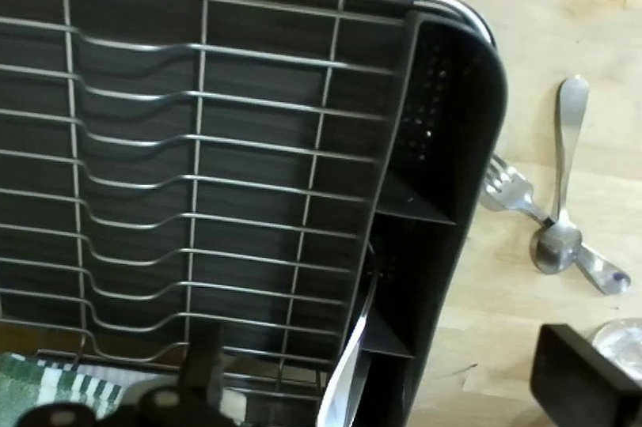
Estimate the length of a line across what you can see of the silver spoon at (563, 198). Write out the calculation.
Physical span ≈ 15.8 cm
Edges: (550, 273), (585, 80)
Apparent span = sqrt((585 - 550)^2 + (273 - 80)^2) = 196 px
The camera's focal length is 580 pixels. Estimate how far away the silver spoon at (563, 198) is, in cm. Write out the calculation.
Depth = focal length * physical span / apparent span = 580 * 15.8 / 196 = 46.8 cm
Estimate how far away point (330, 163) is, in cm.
41.7
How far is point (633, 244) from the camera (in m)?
0.484
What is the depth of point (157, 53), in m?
0.388
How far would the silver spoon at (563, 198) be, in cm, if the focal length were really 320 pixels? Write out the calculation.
Depth = focal length * physical span / apparent span = 320 * 15.8 / 196 = 25.8 cm
